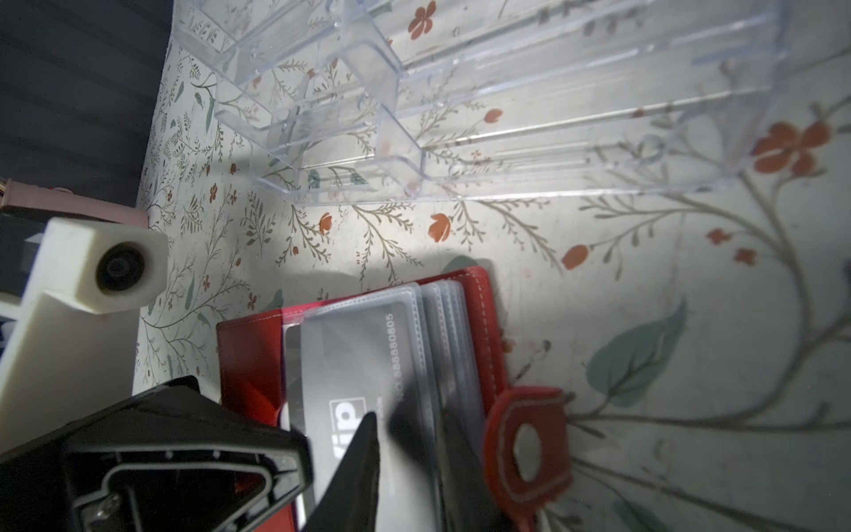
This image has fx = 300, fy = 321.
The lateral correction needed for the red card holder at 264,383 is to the left.
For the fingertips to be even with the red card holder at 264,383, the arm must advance 3.5 cm.
